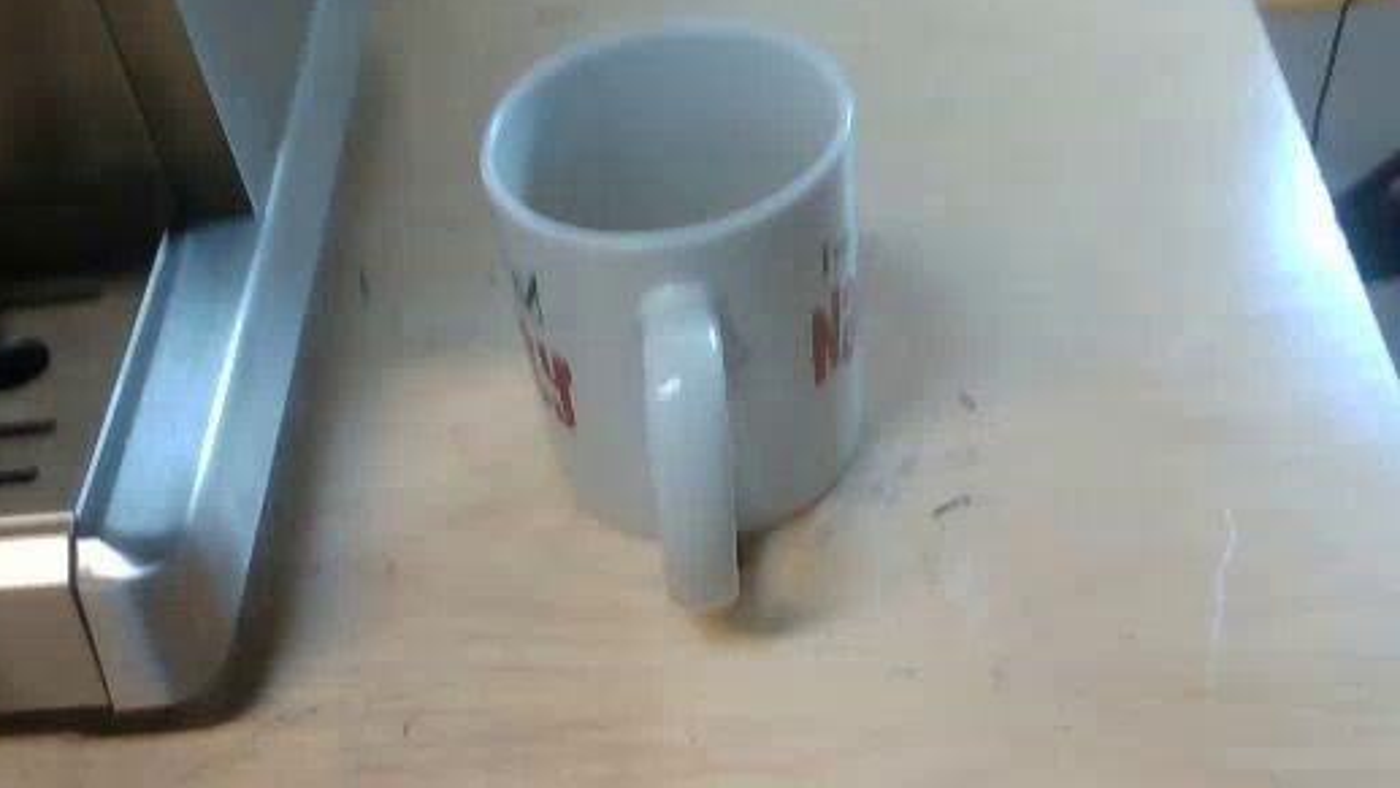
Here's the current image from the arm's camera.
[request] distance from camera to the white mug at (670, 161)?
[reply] ~39.8 cm
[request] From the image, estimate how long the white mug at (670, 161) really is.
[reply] ~11.8 cm
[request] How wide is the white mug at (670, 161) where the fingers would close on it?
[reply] ~7.4 cm
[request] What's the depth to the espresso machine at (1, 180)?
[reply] ~42.7 cm
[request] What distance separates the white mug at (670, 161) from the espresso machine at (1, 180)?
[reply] ~17.2 cm
